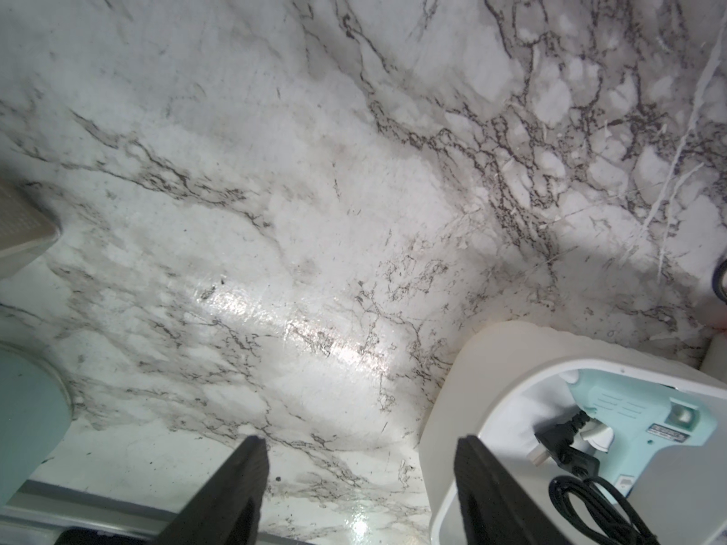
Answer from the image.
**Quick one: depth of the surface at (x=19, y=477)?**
15.1 cm.

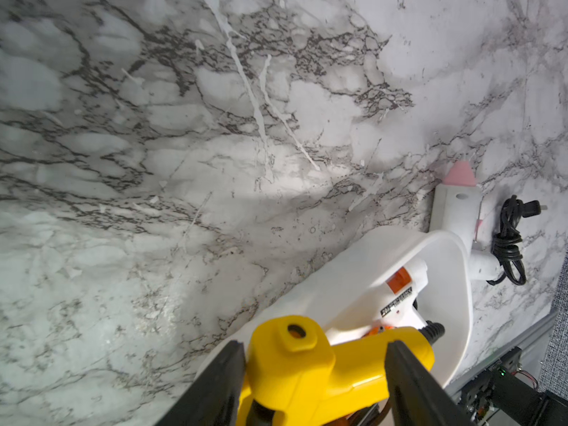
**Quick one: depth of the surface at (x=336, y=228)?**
20.0 cm.

